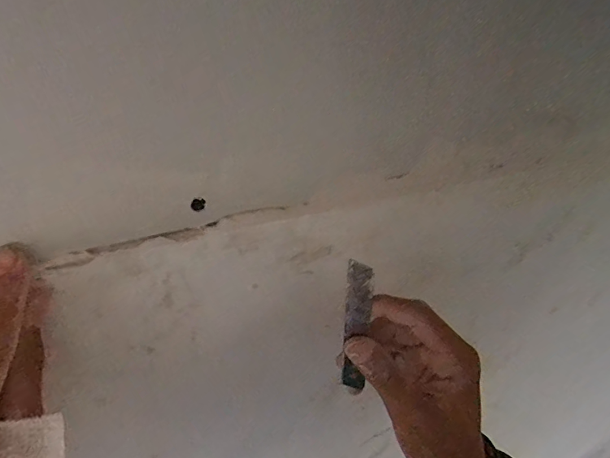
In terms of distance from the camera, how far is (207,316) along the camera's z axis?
253 millimetres

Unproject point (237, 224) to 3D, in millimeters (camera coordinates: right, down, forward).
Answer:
(-37, -2, 223)

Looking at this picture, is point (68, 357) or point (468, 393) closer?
point (68, 357)

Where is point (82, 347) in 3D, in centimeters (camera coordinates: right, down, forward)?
(-12.0, 6.4, 22.0)

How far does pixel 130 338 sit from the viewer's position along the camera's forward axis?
236 millimetres

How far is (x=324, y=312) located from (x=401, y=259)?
27.0 centimetres

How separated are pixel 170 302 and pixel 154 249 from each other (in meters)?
0.04

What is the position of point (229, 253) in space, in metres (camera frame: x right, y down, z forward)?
(-0.043, 0.014, 0.231)

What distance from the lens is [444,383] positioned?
25.9cm

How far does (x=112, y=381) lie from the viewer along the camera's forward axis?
0.25 meters

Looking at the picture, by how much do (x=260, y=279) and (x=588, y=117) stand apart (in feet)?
0.68

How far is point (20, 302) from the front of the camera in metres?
0.17

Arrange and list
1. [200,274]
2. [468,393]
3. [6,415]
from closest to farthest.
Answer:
[6,415], [200,274], [468,393]

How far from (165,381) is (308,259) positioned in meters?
0.13

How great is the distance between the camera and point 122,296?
214 mm

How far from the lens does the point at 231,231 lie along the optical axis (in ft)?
0.73

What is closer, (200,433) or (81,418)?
(81,418)

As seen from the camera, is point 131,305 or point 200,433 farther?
point 200,433

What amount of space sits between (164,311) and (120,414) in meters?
0.09

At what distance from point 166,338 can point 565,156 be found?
294 millimetres

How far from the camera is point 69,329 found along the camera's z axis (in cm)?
20.8

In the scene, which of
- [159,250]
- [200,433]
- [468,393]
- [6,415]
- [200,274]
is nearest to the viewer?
[6,415]

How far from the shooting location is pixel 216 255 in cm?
22.8
